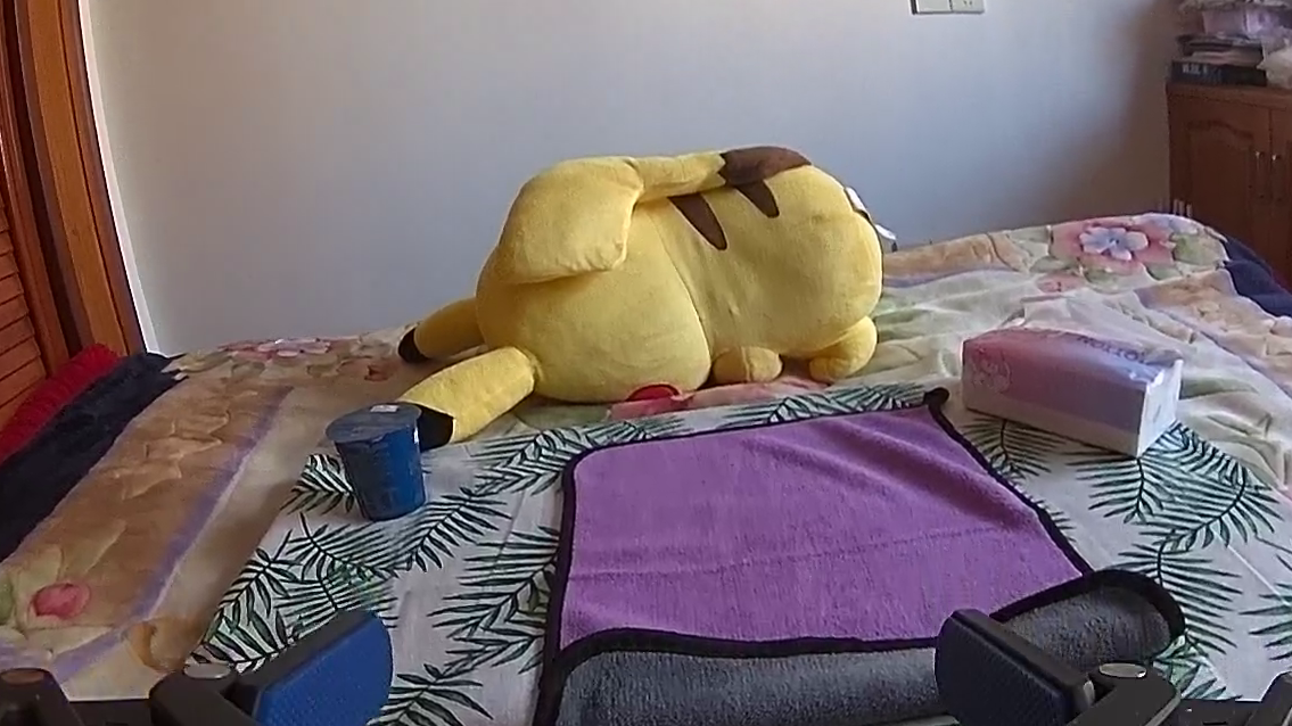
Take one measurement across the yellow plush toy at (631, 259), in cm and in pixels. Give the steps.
Physical size ≈ 20.9 cm
Endpoints: (615, 159), (652, 386)
Apparent size = √((652 − 615)² + (386 − 159)²) = 230 px
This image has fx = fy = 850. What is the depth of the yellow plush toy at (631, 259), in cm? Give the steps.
Depth = focal length × physical size ÷ apparent size = 850 × 20.9 ÷ 230 = 77.2 cm
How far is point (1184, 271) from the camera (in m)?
0.917
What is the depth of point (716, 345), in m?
0.761
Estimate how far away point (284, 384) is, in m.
0.843
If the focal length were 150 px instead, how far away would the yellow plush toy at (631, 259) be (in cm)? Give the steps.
Depth = focal length × physical size ÷ apparent size = 150 × 20.9 ÷ 230 = 13.6 cm
